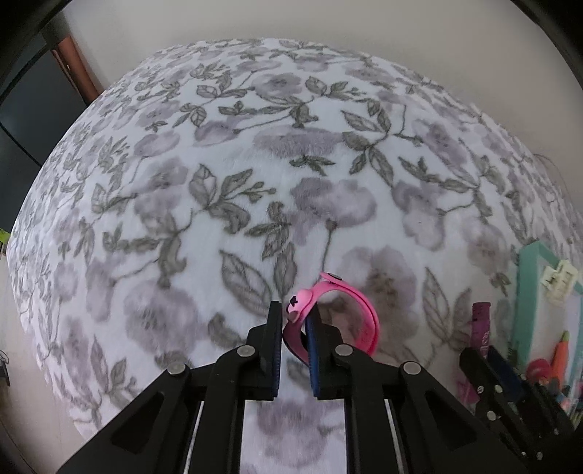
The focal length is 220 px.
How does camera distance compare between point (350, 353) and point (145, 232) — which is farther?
point (145, 232)

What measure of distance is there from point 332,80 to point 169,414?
336mm

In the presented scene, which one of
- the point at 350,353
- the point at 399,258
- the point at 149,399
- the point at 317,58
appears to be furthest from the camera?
the point at 317,58

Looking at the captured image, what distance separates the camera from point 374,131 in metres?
0.195

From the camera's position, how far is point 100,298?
14.8cm

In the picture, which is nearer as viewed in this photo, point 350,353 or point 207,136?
point 350,353

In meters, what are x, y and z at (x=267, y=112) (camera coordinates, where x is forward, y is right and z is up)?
(0.207, -0.024, 0.148)

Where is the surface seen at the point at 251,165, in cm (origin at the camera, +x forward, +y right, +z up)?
(18.1, -3.3, 7.3)

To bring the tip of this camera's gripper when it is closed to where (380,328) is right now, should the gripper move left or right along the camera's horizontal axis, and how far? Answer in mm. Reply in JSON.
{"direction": "right", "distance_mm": 62}

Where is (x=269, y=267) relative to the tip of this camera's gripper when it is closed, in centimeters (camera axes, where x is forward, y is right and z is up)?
(2.4, -1.4, 2.3)

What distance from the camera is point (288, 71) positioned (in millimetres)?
238

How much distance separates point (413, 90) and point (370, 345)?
1.091 feet

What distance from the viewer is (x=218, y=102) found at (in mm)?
219

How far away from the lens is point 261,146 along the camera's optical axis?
18.8cm

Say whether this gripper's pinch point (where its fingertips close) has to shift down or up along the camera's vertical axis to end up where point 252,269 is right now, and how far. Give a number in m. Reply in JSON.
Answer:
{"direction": "up", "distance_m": 0.022}

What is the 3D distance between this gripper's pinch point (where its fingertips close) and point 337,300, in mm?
35

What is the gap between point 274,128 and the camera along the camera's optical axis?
19.7 centimetres

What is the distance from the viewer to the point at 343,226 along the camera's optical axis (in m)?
0.162

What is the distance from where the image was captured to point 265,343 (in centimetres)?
7.9

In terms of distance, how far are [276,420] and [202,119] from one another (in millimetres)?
295

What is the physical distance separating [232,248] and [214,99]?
0.677 feet

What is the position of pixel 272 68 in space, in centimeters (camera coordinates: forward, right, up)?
(24.4, -2.7, 26.5)

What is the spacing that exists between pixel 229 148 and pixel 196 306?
0.465 feet

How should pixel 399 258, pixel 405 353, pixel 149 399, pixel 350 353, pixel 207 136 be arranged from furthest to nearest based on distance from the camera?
pixel 207 136 → pixel 399 258 → pixel 405 353 → pixel 350 353 → pixel 149 399

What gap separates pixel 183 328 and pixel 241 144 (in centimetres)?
16.6

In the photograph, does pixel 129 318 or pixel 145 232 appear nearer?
pixel 129 318

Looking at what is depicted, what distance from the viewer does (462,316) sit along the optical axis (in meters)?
0.136
